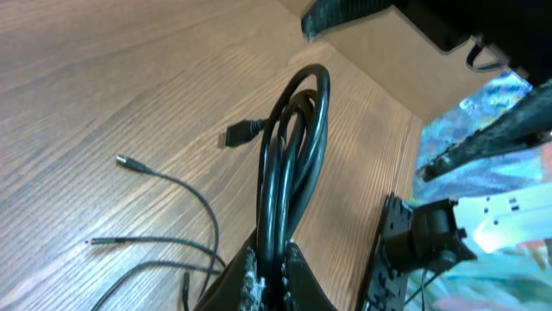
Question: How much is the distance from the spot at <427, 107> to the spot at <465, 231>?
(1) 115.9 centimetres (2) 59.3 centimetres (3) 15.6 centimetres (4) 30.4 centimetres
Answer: 2

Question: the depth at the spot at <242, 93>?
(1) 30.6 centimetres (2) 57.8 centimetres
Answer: 2

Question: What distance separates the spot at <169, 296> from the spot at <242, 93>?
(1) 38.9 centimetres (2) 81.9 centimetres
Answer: 1

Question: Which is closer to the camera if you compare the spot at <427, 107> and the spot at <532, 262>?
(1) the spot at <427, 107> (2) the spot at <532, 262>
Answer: 1

